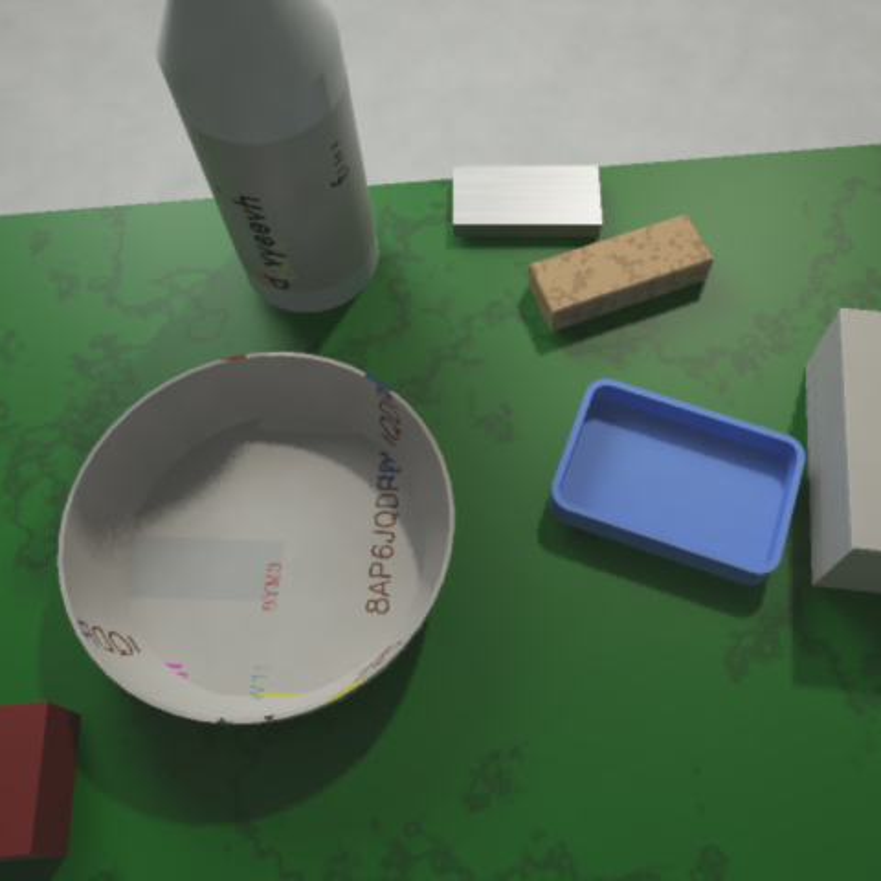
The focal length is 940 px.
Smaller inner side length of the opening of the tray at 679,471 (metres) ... 0.053 m
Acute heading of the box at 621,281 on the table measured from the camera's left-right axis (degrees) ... 20°
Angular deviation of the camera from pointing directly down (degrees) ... 25°
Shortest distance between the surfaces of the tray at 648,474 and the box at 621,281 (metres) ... 0.035 m
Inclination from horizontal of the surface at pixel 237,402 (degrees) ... 62°
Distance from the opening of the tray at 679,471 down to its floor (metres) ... 0.012 m
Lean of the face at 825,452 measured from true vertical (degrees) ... 0°
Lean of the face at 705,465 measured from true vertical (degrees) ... 90°
